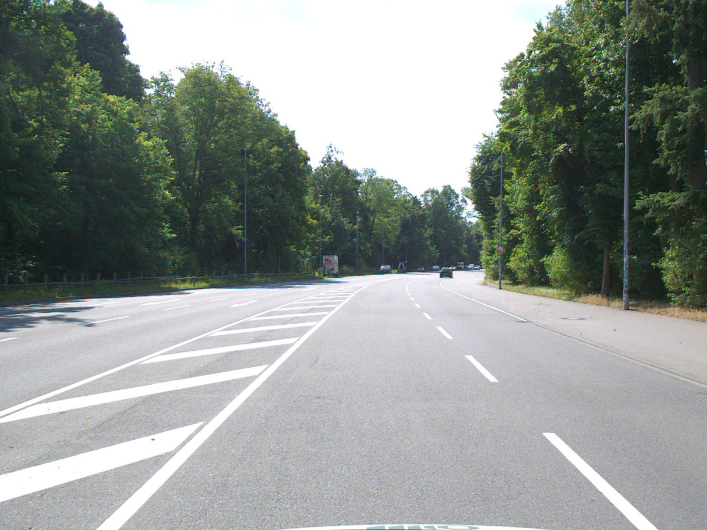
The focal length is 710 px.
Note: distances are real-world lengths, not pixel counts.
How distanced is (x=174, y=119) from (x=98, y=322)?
146ft

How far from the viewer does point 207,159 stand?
61345 mm

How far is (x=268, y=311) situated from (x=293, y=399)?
14.8m

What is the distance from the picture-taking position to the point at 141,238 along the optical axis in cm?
4602

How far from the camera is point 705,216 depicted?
79.2ft

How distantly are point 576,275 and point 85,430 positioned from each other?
33.5 m

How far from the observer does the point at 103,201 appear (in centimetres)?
4117

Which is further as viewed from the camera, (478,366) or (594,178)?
(594,178)

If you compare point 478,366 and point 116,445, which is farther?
point 478,366

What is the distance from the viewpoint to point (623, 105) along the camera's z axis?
93.2 feet

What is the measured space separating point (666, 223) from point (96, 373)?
25304 mm

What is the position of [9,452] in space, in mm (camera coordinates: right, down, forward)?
(-2734, 1424, 5814)

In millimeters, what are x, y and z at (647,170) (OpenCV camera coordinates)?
(12405, -3804, 29640)

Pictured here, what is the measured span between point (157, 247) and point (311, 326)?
36.7 m

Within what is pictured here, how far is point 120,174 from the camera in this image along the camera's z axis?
140ft

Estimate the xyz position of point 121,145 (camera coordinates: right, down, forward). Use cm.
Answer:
(-1436, -708, 4487)

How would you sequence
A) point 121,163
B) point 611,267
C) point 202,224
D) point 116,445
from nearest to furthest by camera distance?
point 116,445 → point 611,267 → point 121,163 → point 202,224

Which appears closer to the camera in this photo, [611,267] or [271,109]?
[611,267]

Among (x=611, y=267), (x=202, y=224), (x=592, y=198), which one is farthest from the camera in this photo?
(x=202, y=224)

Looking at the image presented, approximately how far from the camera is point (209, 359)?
11.4 meters

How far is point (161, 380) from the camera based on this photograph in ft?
30.3

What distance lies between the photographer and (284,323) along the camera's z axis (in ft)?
59.6

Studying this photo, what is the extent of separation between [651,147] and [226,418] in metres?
26.8
